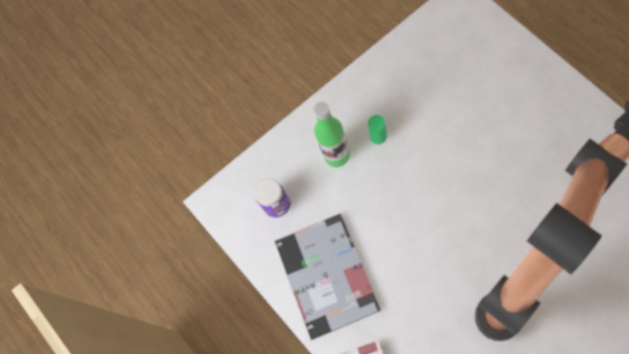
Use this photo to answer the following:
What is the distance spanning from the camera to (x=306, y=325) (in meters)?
1.26

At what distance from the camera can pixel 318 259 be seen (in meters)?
1.30

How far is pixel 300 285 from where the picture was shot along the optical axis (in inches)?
50.86

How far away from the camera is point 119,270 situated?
2.12 meters

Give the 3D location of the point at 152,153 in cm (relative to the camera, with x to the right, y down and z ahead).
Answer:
(-57.0, -8.2, 225.6)

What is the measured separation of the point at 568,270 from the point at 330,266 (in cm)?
56.0

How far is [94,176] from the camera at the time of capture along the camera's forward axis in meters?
2.26

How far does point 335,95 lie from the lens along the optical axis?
4.771 feet

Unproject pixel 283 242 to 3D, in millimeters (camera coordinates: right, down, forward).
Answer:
(-65, 141, 1331)

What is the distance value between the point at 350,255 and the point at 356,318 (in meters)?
0.13

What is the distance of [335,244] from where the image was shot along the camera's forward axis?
1310 millimetres

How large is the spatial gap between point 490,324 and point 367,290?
0.26m

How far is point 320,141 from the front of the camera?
1269mm

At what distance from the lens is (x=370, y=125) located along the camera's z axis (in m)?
1.33

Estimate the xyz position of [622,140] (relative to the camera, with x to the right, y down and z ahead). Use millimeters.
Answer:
(555, -66, 1056)
